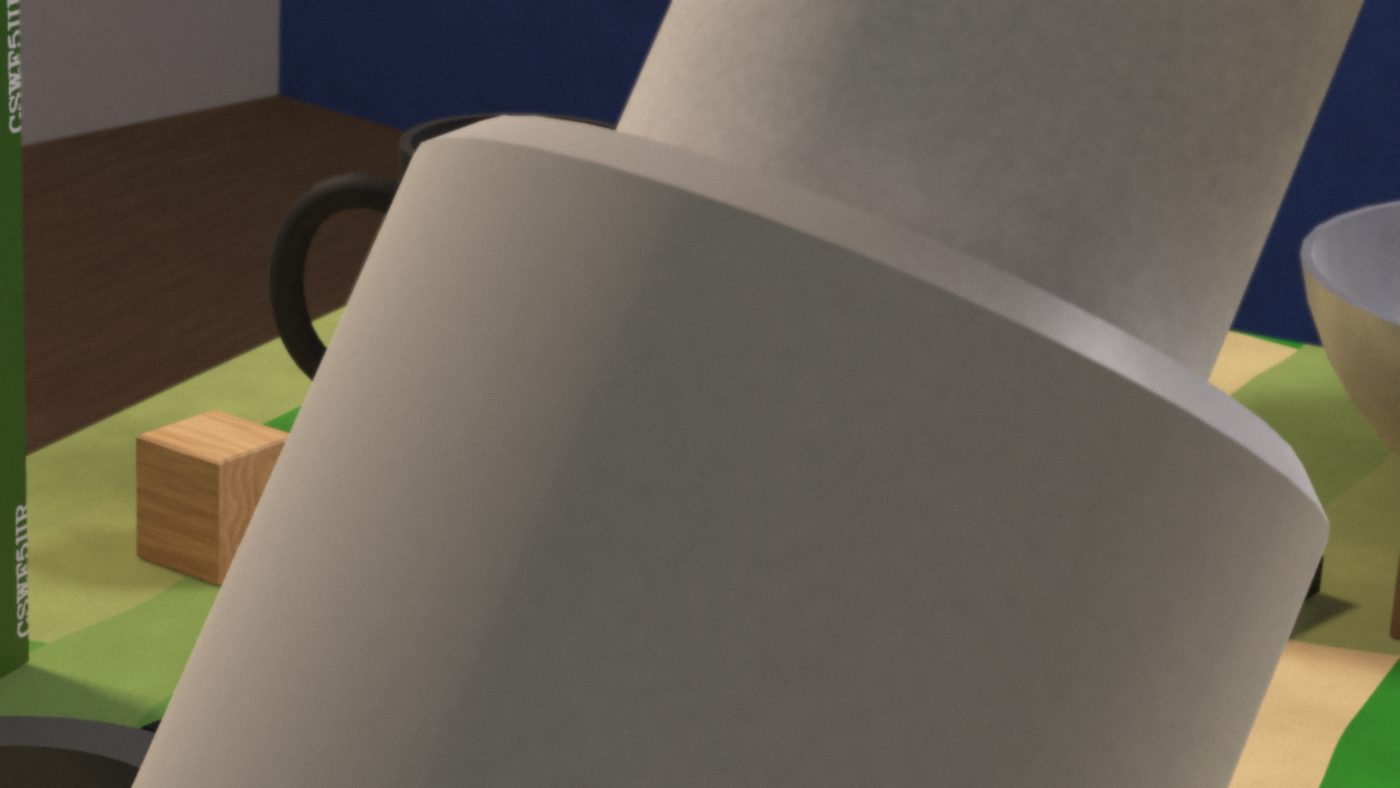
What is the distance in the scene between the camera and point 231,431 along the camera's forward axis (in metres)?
0.906

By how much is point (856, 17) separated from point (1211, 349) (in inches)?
1.34

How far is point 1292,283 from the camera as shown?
3.929 meters

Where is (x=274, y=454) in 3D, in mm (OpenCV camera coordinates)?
(-111, 16, 901)

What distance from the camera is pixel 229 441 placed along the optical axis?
2.950 ft

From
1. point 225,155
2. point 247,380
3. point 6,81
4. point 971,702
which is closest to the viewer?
point 971,702

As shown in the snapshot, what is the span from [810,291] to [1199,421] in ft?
0.083

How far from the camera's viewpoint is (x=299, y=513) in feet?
0.704

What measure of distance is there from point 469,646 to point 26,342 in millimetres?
3762

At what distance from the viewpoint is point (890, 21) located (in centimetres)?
21.5

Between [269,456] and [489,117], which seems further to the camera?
[489,117]

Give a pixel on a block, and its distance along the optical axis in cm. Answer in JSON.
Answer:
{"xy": [201, 490], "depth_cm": 89.1}

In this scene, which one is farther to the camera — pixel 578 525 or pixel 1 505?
pixel 1 505

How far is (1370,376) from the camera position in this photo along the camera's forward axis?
3.155ft

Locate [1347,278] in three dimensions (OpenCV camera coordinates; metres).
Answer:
(0.194, -0.035, 1.038)

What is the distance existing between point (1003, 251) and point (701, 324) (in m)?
0.023

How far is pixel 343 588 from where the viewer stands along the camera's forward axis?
20.7 centimetres

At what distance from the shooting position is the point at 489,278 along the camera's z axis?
0.687 ft
